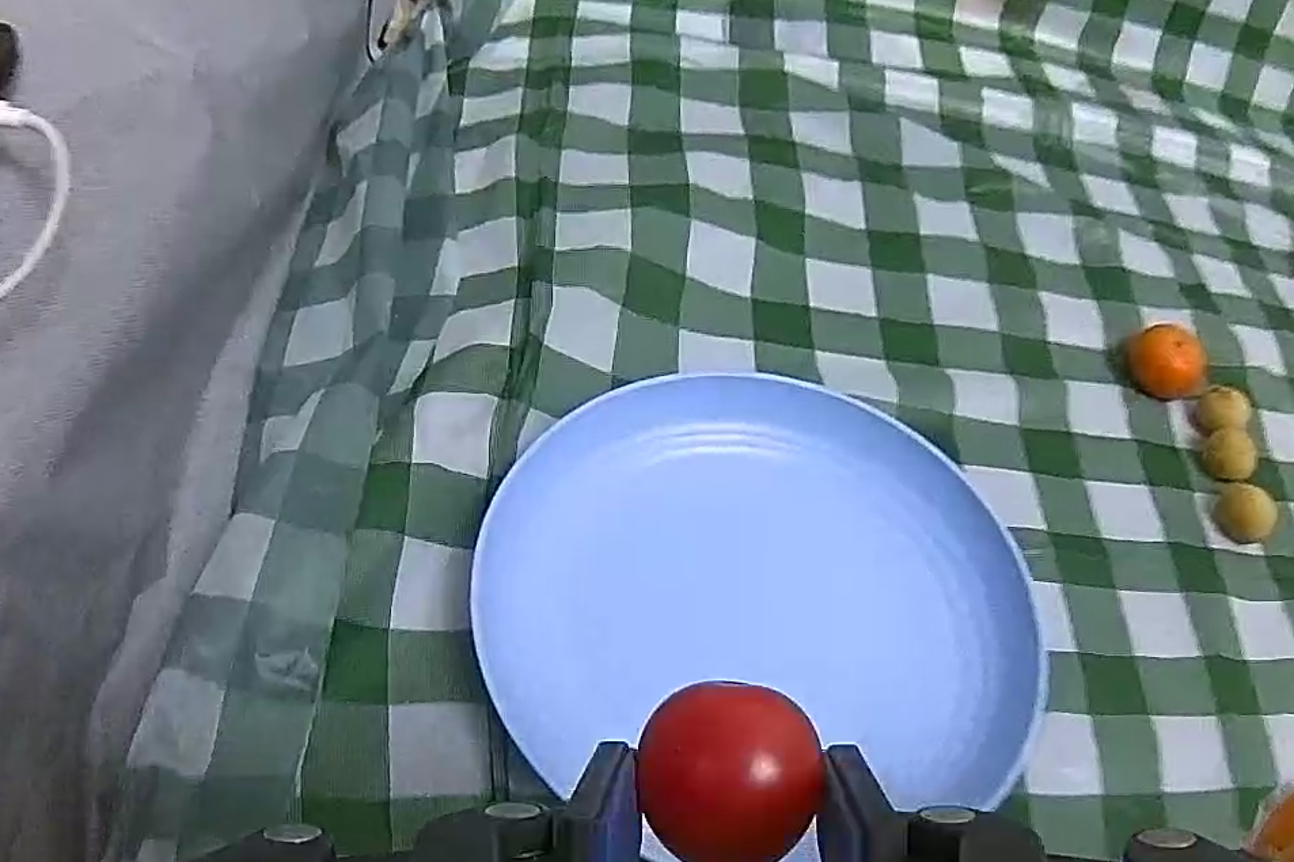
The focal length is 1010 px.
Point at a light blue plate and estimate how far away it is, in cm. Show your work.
Location: (697, 527)
Edge pixels: (473, 577), (1032, 599)
Apparent size = √((1032 - 473)² + (599 - 577)²) = 559 px
Actual size ≈ 19.8 cm
Depth = focal length × actual size / apparent size = 1010 × 19.8 / 559 = 35.8 cm
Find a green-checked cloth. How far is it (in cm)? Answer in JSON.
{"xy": [915, 12], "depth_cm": 60.6}
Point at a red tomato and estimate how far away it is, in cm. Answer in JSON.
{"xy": [728, 766], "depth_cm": 13.7}
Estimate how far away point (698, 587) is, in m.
0.355
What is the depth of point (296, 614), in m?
0.293
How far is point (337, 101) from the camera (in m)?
0.422
